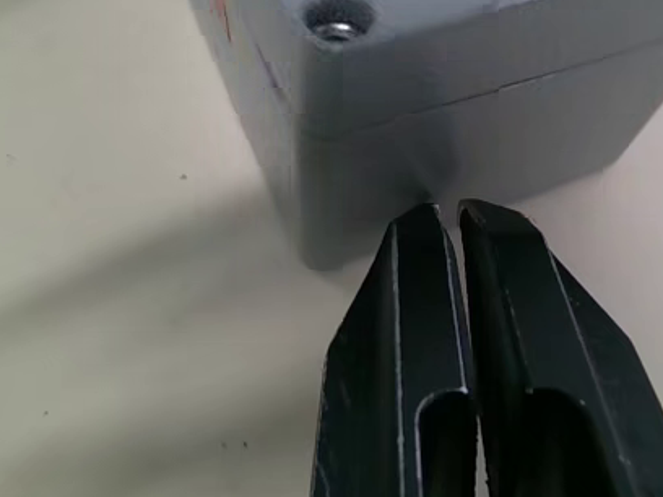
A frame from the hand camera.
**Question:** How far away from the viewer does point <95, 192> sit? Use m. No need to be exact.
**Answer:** approximately 0.11 m

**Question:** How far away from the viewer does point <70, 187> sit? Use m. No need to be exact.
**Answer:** approximately 0.11 m

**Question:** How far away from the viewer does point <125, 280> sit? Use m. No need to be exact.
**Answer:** approximately 0.10 m

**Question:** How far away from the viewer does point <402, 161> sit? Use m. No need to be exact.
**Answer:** approximately 0.08 m

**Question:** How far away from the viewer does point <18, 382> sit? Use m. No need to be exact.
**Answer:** approximately 0.10 m

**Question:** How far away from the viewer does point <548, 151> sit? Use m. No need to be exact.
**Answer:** approximately 0.10 m

